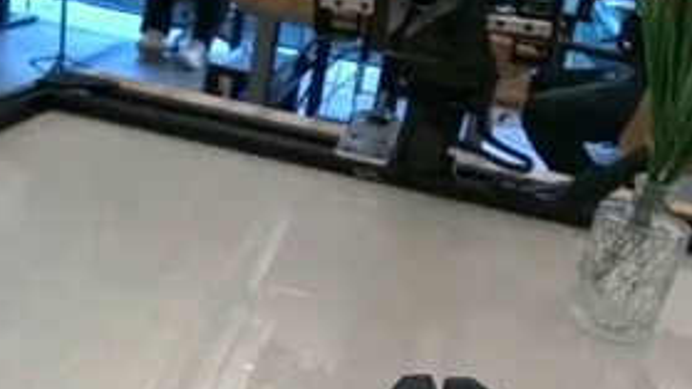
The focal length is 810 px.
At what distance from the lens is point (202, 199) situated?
2.065ft

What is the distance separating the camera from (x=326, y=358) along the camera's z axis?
445mm

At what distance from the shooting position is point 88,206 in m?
0.573

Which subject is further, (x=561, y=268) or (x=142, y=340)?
(x=561, y=268)

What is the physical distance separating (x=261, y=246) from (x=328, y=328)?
0.364ft

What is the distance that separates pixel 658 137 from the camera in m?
0.500

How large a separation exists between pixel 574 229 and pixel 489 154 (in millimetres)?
131

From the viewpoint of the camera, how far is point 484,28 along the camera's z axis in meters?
0.578

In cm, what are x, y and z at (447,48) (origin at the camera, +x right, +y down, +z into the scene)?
(7.1, -10.1, 57.3)

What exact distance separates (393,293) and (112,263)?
7.15 inches

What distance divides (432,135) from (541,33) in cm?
19.1

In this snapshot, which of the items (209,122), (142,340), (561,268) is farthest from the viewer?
(209,122)

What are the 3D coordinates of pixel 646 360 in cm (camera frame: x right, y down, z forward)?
(19.8, 11.0, 51.7)

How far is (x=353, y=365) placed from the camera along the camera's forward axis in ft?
1.447

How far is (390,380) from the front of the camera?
43.4cm

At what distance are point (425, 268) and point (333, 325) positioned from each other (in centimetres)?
12.8

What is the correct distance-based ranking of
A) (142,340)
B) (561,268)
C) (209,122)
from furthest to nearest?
(209,122), (561,268), (142,340)

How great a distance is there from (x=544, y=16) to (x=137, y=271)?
33.3 centimetres

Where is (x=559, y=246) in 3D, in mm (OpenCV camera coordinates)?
(182, 45, 682)

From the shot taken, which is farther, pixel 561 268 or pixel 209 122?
pixel 209 122

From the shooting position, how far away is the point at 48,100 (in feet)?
2.512

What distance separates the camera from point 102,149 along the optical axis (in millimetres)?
688
